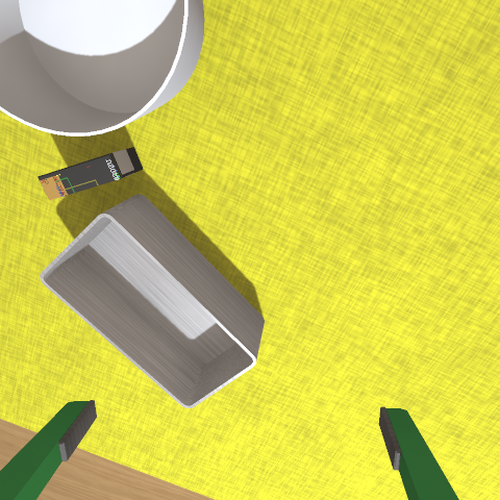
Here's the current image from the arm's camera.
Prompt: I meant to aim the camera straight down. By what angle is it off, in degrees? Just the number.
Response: 23

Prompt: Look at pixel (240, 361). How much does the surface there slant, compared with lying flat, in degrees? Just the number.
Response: 90

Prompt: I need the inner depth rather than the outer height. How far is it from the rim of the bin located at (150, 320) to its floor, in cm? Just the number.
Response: 5

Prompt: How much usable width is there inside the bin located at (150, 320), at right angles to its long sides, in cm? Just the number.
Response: 7

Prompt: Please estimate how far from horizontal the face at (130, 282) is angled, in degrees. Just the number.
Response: 0

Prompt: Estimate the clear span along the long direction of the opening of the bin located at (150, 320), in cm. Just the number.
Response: 14

